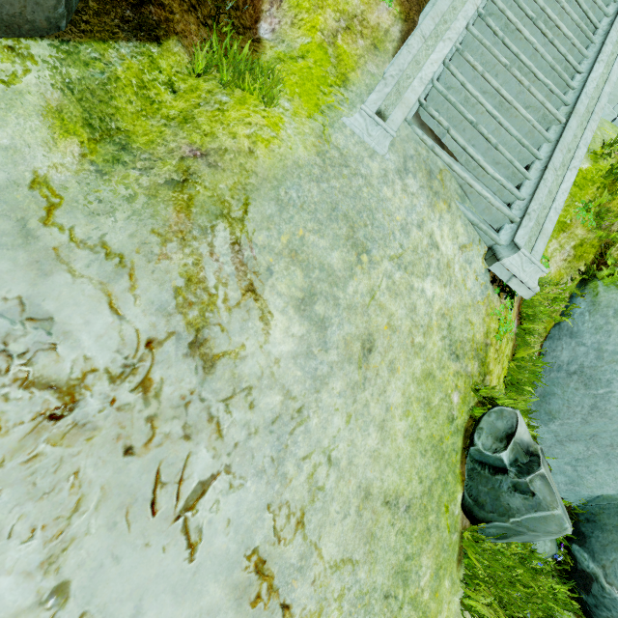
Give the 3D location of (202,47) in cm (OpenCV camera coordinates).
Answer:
(-94, -229, 271)

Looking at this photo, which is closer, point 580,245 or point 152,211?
point 152,211

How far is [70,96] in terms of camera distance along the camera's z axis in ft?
7.21

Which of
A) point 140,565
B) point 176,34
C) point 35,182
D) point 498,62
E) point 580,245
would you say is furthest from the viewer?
point 580,245

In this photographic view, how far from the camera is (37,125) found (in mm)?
2088

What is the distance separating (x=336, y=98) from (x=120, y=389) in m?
3.51

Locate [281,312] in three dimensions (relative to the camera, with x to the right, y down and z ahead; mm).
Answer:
(-224, 28, 2518)

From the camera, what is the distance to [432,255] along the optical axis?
11.8 feet

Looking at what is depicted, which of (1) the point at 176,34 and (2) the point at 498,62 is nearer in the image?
(1) the point at 176,34

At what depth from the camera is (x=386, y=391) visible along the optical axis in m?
2.98

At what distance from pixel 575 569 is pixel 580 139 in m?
6.90

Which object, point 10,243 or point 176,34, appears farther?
point 176,34

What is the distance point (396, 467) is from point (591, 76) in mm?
6564

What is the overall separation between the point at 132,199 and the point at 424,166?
128 inches

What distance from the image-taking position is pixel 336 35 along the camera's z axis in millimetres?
3586

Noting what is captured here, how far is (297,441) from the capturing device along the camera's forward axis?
2.43 m

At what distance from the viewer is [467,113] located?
4.19m

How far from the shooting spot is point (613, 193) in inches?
210

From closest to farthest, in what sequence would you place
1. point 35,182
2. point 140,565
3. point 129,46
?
point 140,565
point 35,182
point 129,46

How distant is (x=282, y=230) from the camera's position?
2.64 metres

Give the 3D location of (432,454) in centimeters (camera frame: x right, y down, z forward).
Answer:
(131, 154, 328)

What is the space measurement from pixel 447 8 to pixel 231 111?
12.0ft

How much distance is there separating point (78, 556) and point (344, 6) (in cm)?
562
